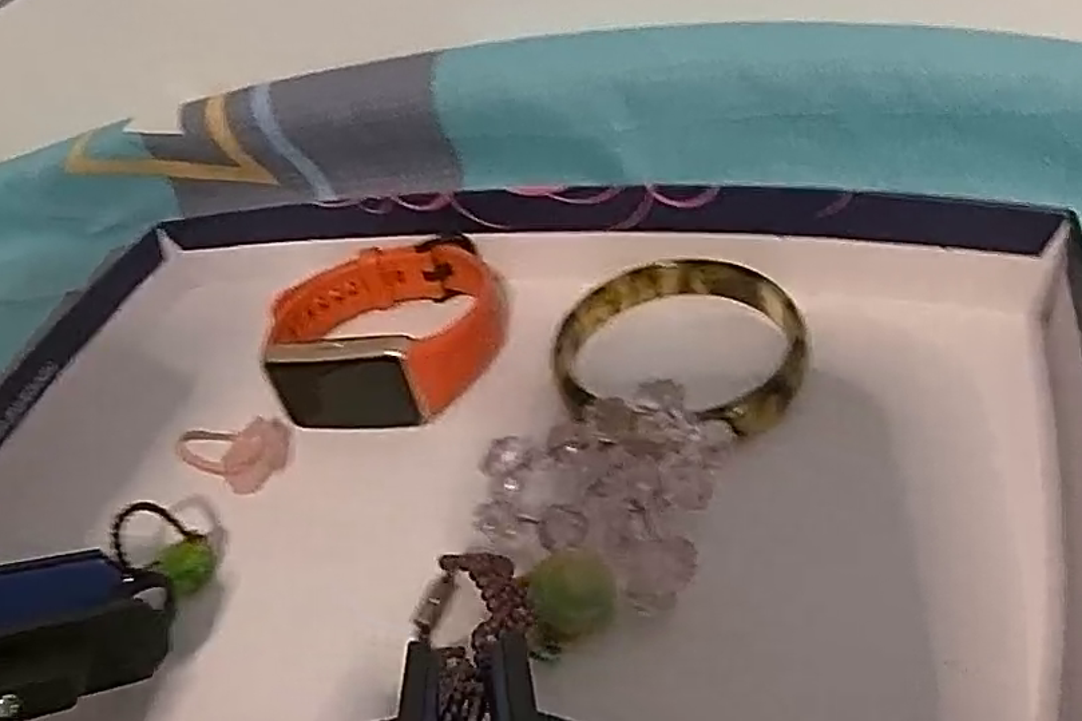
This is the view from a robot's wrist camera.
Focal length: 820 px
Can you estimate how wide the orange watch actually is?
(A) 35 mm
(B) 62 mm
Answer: B
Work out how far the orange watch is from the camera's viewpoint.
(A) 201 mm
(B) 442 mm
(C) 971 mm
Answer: A
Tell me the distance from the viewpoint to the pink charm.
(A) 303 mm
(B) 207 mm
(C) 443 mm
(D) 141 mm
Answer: B
